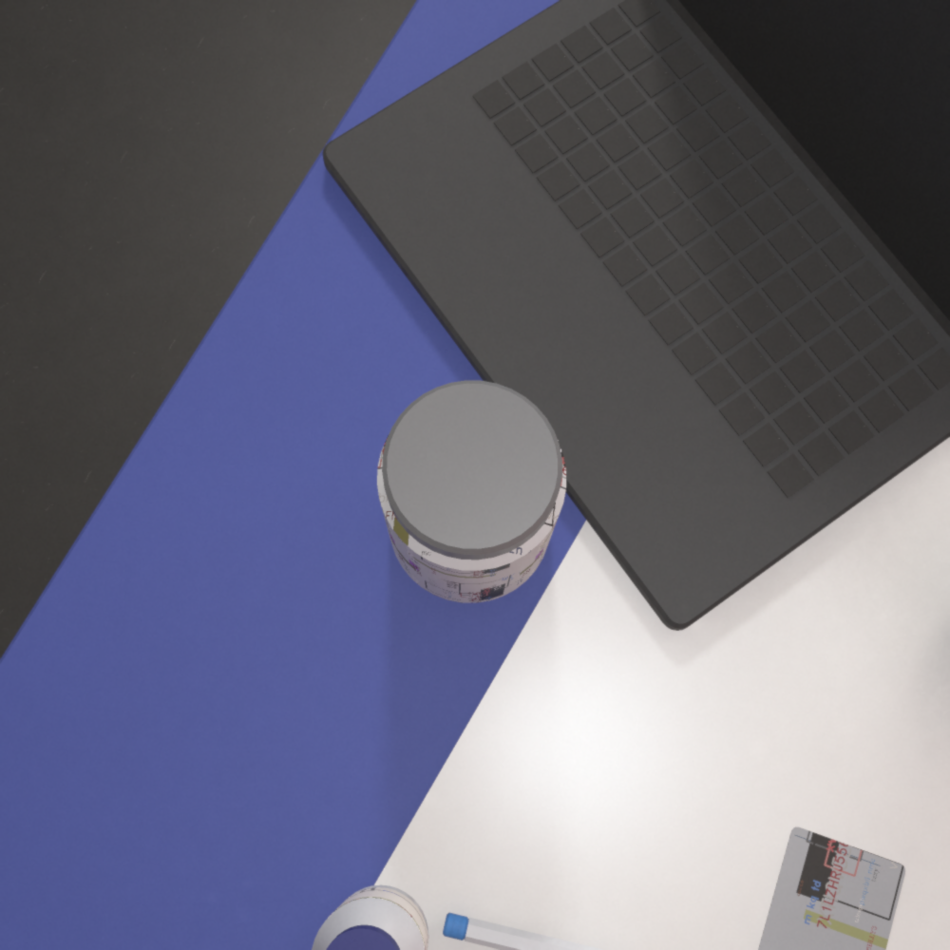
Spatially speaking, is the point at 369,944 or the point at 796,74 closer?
the point at 369,944

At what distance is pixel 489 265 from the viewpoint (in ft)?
2.030

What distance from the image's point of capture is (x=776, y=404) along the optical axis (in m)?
0.602

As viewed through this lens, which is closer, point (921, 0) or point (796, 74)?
point (921, 0)

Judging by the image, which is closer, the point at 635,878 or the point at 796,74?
the point at 635,878

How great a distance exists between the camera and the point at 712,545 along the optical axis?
1.919 ft

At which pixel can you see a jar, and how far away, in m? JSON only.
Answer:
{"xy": [471, 489], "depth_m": 0.485}

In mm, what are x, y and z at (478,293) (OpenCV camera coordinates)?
(2, -91, 615)

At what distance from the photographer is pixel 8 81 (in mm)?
1587

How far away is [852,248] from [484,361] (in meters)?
0.196

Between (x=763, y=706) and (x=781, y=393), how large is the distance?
5.95 inches

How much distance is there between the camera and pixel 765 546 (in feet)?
1.920

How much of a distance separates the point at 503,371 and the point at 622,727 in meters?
0.180

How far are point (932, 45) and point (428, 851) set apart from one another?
416mm

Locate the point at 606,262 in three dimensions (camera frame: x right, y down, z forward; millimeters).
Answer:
(66, -107, 619)

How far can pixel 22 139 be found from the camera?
5.140ft

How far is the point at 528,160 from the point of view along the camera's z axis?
63.2cm

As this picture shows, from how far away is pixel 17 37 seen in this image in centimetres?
160.2
